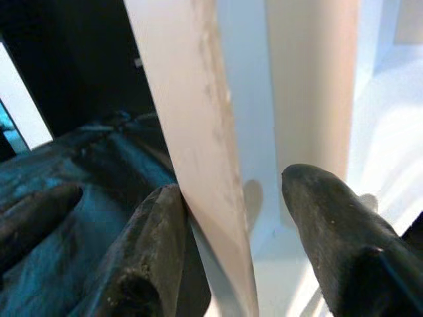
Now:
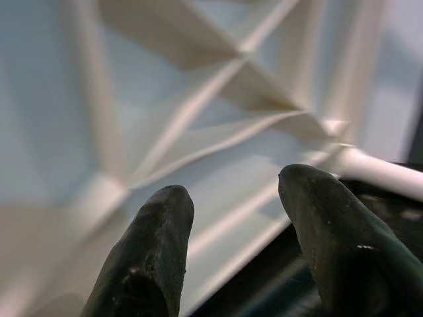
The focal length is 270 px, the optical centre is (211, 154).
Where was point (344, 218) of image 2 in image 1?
on the gripper
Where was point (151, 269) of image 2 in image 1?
on the gripper
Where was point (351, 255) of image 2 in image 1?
on the gripper
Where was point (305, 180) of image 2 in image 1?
on the gripper
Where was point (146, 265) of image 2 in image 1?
on the gripper
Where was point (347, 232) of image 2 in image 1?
on the gripper
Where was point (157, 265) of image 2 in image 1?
on the gripper
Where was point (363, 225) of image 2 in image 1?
on the gripper
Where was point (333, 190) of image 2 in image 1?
on the gripper
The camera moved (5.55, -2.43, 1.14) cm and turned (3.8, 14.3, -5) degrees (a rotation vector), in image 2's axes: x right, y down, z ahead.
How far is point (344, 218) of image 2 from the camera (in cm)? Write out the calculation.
In image 1: it moves with the camera, so can't triangulate
Depth ~ 6.2 cm
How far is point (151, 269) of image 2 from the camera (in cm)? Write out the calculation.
In image 1: it moves with the camera, so can't triangulate
Depth ~ 6.0 cm
